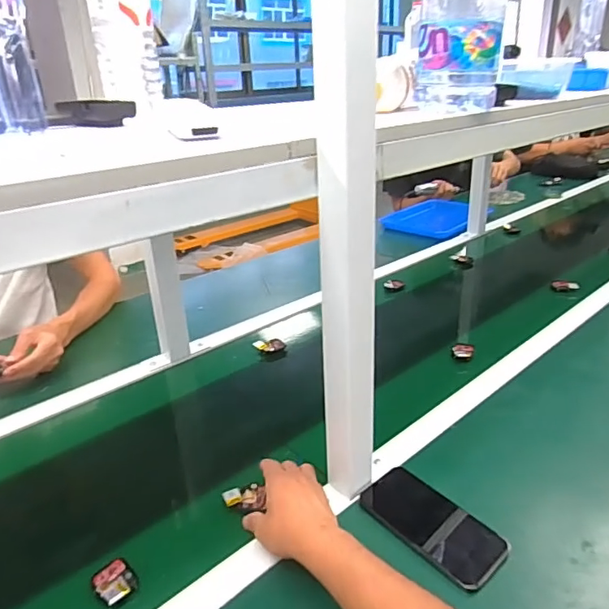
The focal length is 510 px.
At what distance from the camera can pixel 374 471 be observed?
644 millimetres

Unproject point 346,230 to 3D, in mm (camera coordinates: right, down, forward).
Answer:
(39, -69, 472)

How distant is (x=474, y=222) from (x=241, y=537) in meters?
1.08

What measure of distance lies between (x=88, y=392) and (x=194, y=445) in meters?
0.22

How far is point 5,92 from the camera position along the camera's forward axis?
20.36 inches

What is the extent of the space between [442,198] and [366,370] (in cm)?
123.9

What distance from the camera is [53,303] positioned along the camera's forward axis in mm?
1143

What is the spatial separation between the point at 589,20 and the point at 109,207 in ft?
4.40

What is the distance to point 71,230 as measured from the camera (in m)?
0.35

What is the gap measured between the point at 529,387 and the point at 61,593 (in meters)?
0.66

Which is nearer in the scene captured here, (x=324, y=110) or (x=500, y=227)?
(x=324, y=110)

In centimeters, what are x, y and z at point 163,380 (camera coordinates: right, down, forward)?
(-24.9, 13.4, 92.1)

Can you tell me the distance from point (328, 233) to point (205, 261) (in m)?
2.41

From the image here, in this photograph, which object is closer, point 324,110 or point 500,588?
point 324,110

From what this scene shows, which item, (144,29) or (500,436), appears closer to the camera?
(144,29)

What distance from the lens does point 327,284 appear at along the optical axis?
0.51 meters

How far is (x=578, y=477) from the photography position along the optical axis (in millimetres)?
625

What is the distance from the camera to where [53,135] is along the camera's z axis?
0.55m

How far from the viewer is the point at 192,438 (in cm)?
95.8

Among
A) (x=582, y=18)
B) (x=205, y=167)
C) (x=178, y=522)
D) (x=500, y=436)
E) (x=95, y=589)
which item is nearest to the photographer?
(x=205, y=167)

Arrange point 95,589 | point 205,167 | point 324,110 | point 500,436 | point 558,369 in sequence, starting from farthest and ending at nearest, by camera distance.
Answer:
point 558,369 > point 500,436 > point 95,589 > point 324,110 > point 205,167

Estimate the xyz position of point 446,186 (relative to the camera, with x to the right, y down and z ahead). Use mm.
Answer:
(469, -391, 1657)

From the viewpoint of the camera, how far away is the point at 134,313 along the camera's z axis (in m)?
1.13
